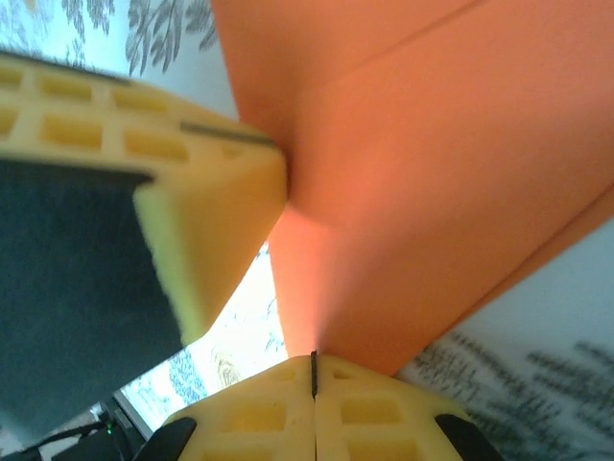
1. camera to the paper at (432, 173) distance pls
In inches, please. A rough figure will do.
~2 inches
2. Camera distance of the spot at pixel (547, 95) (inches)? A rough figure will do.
~2 inches
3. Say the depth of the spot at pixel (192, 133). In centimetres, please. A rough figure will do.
~7 centimetres
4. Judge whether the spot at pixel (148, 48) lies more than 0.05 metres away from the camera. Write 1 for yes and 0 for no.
1
